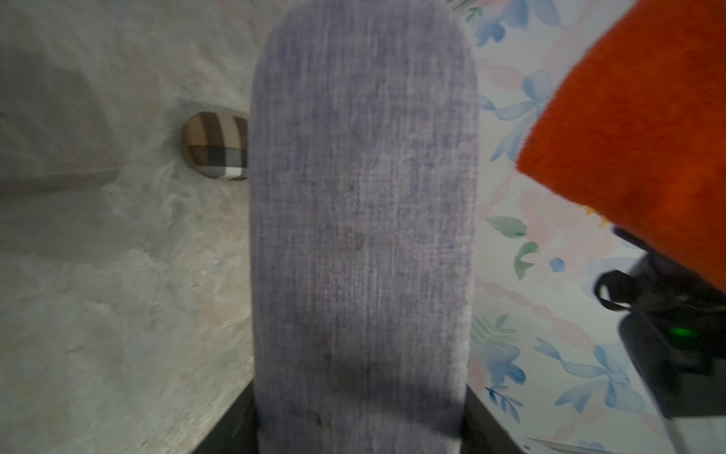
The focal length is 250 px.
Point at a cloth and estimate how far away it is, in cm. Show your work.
Position in the image: (364, 140)
Edges: (250, 226), (474, 226)
Apparent size = 474 - 250 = 224 px
Real size ~ 5.5 cm
Distance = focal length * real size / apparent size = 250 * 5.5 / 224 = 6.1 cm
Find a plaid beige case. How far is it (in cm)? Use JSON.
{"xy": [215, 133], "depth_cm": 24.8}
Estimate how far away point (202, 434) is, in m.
0.22
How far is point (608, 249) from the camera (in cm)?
51.4
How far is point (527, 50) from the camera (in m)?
0.55
